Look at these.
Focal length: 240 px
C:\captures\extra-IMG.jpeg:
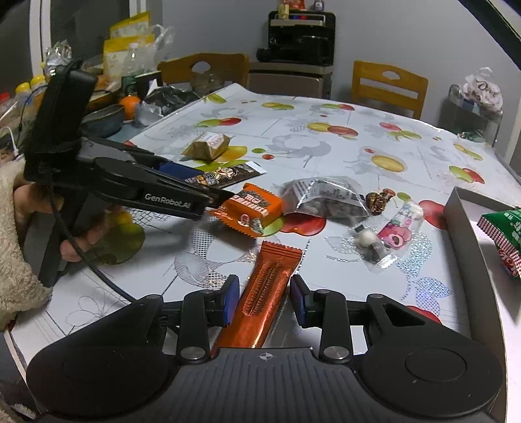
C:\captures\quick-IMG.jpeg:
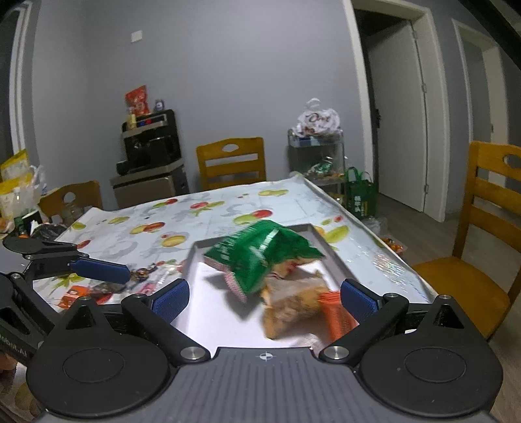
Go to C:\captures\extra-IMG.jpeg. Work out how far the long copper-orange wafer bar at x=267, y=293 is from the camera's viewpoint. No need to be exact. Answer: ~14cm.
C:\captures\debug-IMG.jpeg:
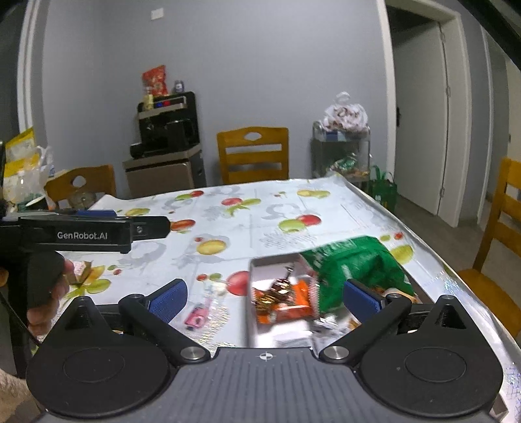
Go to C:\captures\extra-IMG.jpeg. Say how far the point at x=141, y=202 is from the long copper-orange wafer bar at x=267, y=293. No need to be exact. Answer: ~10cm.
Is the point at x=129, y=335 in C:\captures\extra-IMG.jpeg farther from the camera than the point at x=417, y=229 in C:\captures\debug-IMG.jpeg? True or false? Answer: False.
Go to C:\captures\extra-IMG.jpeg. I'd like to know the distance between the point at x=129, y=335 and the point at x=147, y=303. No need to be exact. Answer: ~2cm.
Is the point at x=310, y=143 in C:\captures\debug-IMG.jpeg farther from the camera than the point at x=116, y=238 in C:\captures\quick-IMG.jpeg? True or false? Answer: True.
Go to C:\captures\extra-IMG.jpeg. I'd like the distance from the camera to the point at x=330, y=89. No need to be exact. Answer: ~126cm.
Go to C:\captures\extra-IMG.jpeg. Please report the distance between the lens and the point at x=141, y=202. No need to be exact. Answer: ~14cm.
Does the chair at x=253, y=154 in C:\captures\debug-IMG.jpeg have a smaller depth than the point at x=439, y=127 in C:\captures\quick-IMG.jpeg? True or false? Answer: True.
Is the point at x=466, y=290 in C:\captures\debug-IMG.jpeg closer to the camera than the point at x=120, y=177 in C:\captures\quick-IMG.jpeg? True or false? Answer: True.
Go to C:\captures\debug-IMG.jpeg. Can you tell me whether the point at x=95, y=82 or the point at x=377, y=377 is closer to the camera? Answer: The point at x=377, y=377.
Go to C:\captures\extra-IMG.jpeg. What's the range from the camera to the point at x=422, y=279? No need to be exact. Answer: ~17cm.
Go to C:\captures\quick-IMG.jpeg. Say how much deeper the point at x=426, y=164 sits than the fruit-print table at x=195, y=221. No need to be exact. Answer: ~139cm.
